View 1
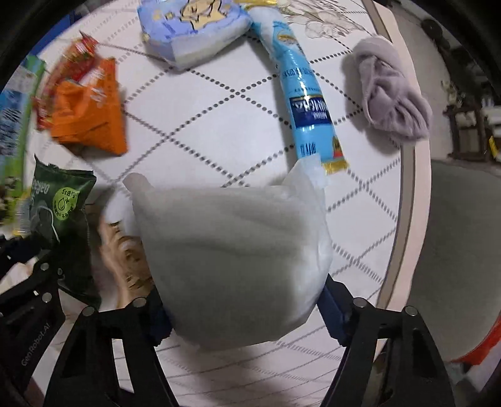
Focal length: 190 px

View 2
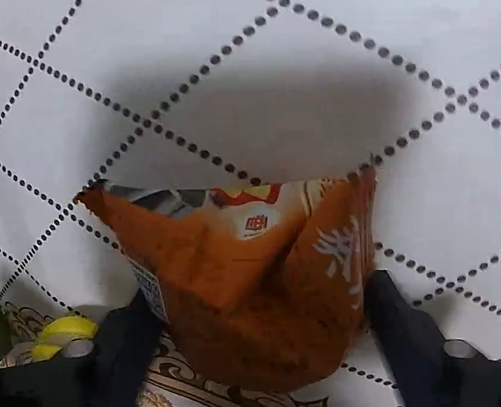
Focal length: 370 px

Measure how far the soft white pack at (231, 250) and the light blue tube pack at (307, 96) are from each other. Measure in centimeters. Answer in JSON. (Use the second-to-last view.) {"result_cm": 11.6}
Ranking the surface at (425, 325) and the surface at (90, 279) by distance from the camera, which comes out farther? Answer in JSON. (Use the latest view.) {"result": "surface at (90, 279)"}
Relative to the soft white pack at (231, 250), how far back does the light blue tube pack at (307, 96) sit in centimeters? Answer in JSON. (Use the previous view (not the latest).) {"result_cm": 3.2}
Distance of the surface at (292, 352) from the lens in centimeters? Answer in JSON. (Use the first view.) {"result_cm": 18.1}
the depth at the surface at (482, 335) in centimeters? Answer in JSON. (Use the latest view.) {"result_cm": 13.6}
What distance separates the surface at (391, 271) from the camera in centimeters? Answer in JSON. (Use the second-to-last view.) {"result_cm": 16.2}
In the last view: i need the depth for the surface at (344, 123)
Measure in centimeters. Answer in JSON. {"result_cm": 11.8}
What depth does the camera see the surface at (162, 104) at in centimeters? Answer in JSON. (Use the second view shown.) {"result_cm": 13.1}
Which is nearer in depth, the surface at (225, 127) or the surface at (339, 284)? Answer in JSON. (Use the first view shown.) {"result": "surface at (339, 284)"}
